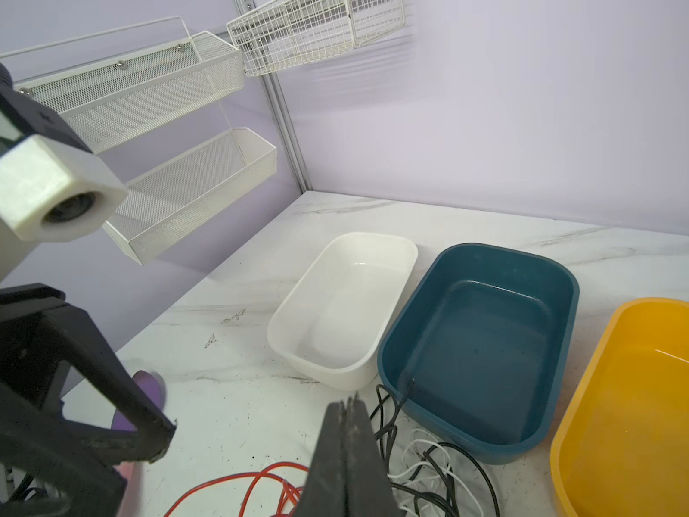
[request] What depth would a depth sensor at the camera report for the point at (466,86)?
[reply] Approximately 49.5 centimeters.
[request] What depth would a depth sensor at the camera report for the point at (448,158)?
[reply] Approximately 59.1 centimeters.
[request] What depth would a depth sensor at the camera report for the point at (646,382)?
[reply] Approximately 29.9 centimeters.
[request] What depth would a depth sensor at the camera report for the point at (341,91)?
[reply] Approximately 64.3 centimeters.
[request] What depth would a depth sensor at the camera report for the point at (460,94)?
[reply] Approximately 50.8 centimeters.
[request] What depth would a depth sensor at the camera report for the point at (187,196)?
[reply] Approximately 61.2 centimeters.
